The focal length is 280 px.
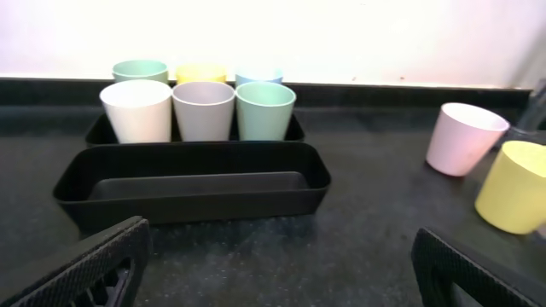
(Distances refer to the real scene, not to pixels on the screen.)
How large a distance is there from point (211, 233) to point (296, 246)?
8.7 centimetres

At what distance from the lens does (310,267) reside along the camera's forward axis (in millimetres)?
259

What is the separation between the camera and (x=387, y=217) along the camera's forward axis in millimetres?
323

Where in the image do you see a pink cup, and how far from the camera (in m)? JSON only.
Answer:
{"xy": [462, 137], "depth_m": 0.372}

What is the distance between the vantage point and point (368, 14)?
502 millimetres

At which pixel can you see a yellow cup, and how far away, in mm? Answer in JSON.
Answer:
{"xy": [518, 187], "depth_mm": 293}

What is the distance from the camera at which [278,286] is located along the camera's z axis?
0.787 feet

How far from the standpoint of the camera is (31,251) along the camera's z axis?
0.245m

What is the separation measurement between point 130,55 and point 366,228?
0.455 meters

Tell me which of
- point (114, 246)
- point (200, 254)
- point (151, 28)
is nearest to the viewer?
point (114, 246)

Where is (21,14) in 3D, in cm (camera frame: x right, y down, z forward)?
(-36.7, -20.7, 40.8)

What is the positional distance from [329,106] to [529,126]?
37.6 centimetres

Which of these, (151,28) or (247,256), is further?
(151,28)

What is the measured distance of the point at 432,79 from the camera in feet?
1.956

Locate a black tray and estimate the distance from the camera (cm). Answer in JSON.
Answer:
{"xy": [192, 182], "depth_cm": 33.6}

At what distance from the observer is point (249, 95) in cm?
40.1

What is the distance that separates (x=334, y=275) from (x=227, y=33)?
1.354 ft

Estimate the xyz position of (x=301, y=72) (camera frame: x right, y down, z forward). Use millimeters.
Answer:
(65, -160, 538)

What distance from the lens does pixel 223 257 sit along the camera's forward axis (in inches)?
10.19

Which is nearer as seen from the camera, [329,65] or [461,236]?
[461,236]
